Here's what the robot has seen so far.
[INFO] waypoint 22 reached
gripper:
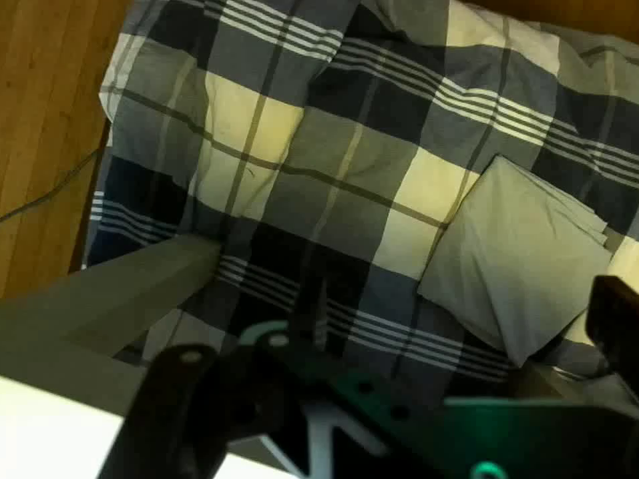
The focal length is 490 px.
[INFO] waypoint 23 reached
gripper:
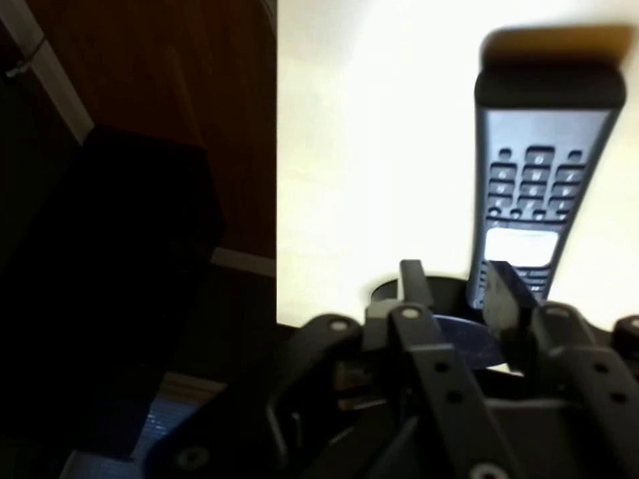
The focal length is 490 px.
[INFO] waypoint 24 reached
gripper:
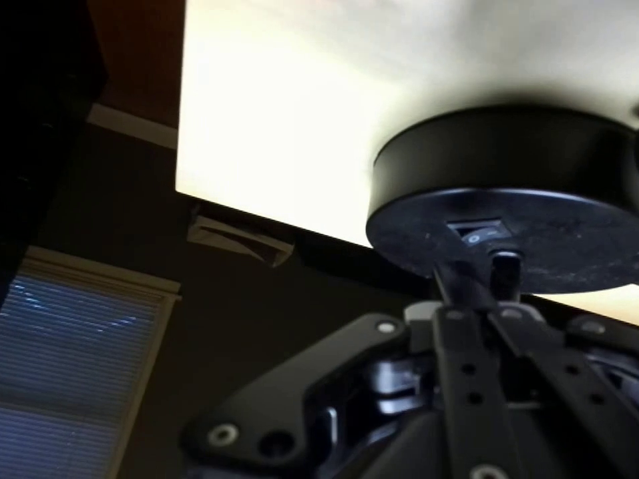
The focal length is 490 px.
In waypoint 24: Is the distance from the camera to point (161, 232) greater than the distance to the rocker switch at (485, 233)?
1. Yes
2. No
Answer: 1. Yes
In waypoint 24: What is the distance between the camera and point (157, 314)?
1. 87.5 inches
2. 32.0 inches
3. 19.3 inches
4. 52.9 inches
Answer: 1. 87.5 inches
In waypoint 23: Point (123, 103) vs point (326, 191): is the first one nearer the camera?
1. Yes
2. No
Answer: 2. No
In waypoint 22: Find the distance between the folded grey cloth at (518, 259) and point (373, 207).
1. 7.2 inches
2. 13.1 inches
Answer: 1. 7.2 inches
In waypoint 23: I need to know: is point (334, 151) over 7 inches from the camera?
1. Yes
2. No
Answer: 1. Yes
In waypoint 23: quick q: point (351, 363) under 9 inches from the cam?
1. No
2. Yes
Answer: 2. Yes
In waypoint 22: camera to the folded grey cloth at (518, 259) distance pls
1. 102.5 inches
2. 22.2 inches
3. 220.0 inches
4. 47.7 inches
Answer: 2. 22.2 inches
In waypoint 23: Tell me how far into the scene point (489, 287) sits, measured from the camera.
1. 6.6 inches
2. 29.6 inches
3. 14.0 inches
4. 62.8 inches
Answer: 1. 6.6 inches
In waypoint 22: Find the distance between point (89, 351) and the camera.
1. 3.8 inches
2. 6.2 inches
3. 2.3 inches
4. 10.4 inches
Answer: 4. 10.4 inches
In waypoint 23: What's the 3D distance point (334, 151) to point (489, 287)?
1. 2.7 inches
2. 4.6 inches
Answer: 2. 4.6 inches
